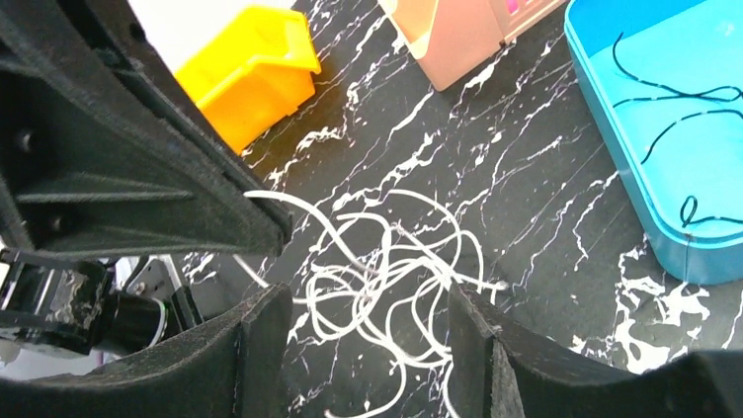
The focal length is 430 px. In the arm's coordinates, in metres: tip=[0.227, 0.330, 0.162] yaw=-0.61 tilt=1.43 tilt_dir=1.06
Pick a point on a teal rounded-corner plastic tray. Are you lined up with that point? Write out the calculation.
Teal rounded-corner plastic tray: at (701, 44)
Spot straight below the gripper: (503, 373)
Gap right in the picture ≈ 0.160 m
Gap up in the picture ≈ 0.183 m
Picture right, in the arm's axes = (cos(yaw), sin(yaw)) = (cos(-0.61), sin(-0.61)) = (0.820, -0.573)
Picture up, in the arm's axes = (-sin(yaw), cos(yaw)) = (0.573, 0.820)
Move = gap right * picture right + gap up * picture up = 0.160 * (0.820, -0.573) + 0.183 * (0.573, 0.820) = (0.236, 0.058) m
Goal = tip + move = (0.227, 0.330) + (0.236, 0.058) = (0.463, 0.388) m
Length of the move = sqrt(0.236^2 + 0.058^2) = 0.243 m
Lined up (within 0.02 m)? 0.243 >= 0.02, so no
